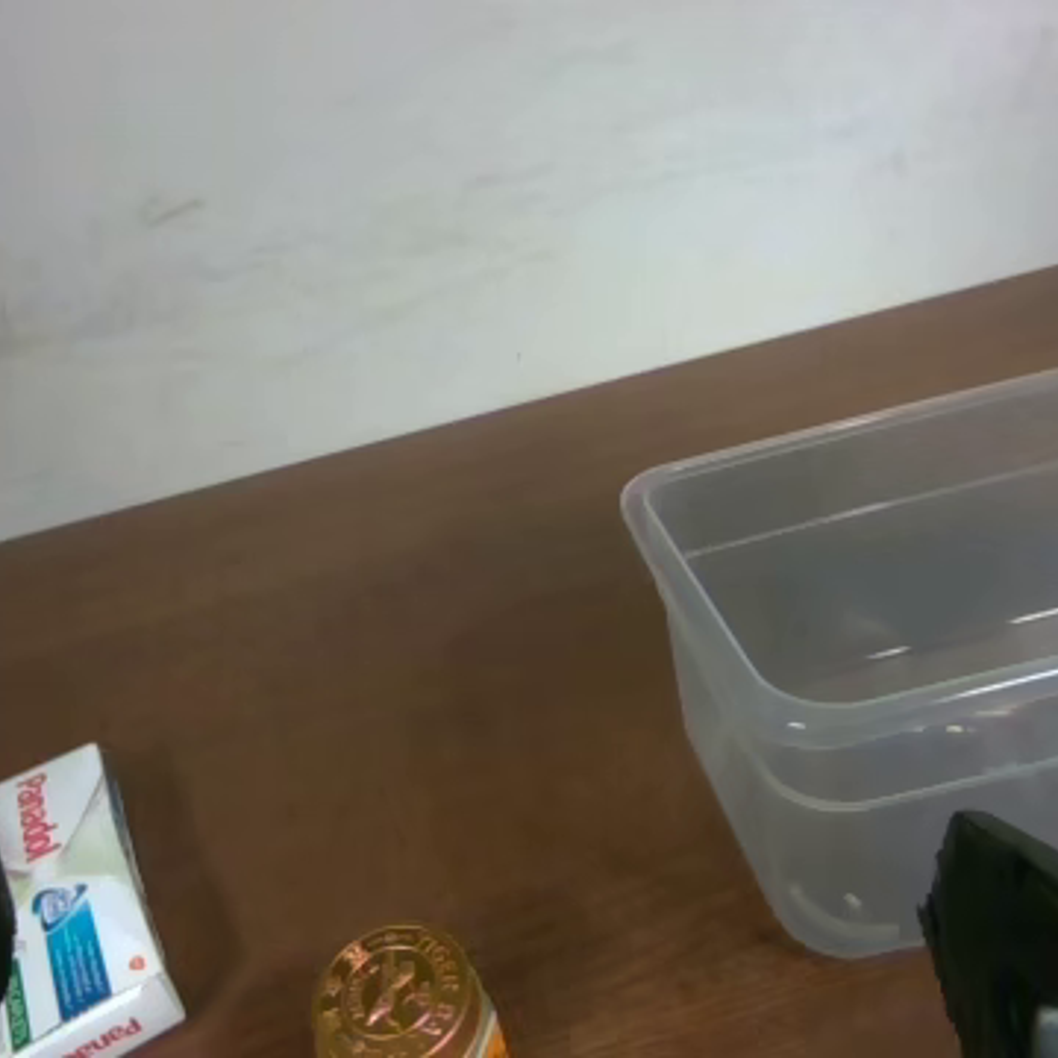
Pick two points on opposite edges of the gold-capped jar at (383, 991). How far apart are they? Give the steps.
Physical size ≈ 4.0 cm
Edges: (318, 991), (486, 991)
Size in the image = 486 - 318 = 168 px
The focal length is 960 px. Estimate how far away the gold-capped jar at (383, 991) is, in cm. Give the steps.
Depth = focal length × physical size / size in the image = 960 × 4.0 / 168 = 22.9 cm
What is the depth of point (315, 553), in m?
0.518
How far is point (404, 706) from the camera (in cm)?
39.1
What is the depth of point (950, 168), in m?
0.619
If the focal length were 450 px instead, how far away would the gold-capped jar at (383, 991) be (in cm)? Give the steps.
Depth = focal length × physical size / size in the image = 450 × 4.0 / 168 = 10.7 cm
